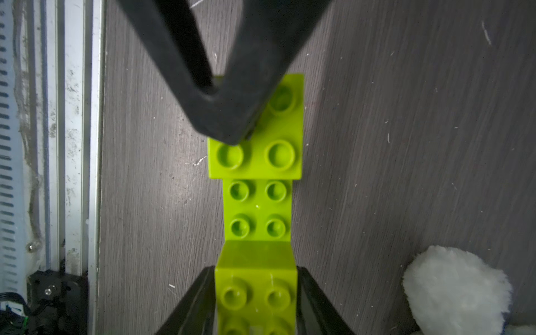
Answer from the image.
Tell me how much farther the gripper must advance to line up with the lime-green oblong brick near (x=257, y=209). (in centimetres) 0.7
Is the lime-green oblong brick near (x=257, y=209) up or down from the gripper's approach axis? up
